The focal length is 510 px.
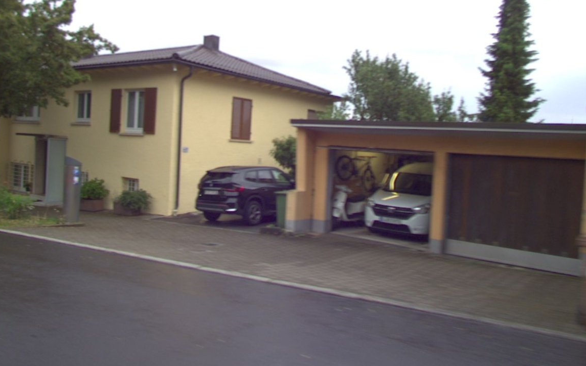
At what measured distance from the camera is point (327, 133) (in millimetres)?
12510

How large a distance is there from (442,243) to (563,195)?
2456 millimetres

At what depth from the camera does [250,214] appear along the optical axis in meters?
14.2

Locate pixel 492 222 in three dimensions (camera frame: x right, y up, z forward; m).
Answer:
(4.01, -0.75, 10.59)

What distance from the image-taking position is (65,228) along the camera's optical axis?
42.8 ft

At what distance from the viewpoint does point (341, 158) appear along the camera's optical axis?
13671mm

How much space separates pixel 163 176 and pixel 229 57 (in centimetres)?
721

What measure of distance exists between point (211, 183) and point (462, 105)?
12239mm

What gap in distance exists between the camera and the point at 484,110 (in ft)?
71.1

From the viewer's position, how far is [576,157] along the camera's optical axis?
975 centimetres

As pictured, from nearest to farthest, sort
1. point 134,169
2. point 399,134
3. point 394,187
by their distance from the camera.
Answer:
point 399,134 → point 394,187 → point 134,169

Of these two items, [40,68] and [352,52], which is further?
[352,52]

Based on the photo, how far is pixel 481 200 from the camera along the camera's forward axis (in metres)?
10.7

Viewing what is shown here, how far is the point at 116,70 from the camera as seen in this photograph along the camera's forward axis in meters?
17.6

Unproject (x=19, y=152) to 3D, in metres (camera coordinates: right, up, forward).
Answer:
(-11.89, 1.30, 21.47)

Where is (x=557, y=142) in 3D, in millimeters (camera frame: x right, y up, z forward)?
(4848, 732, 9665)

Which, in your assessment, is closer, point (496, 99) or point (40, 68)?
point (40, 68)

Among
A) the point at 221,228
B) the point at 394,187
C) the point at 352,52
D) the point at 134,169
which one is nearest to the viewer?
the point at 394,187

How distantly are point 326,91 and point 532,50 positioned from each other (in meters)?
8.68

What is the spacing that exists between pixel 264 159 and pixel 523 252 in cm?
1157

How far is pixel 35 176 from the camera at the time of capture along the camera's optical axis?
795 inches

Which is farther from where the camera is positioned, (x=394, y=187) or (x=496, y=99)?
(x=496, y=99)

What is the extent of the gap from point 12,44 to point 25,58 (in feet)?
3.10
